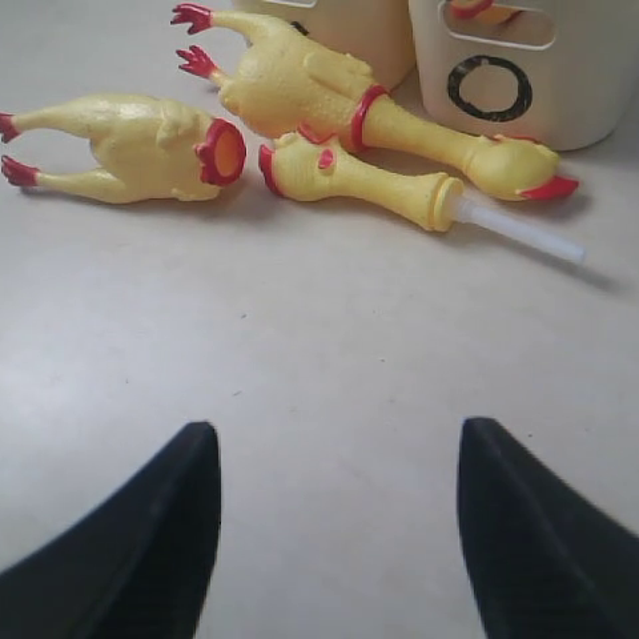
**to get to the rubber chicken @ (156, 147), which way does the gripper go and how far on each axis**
0.129 m left, then 0.002 m up, then 0.392 m forward.

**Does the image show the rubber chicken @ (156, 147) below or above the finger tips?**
Above.

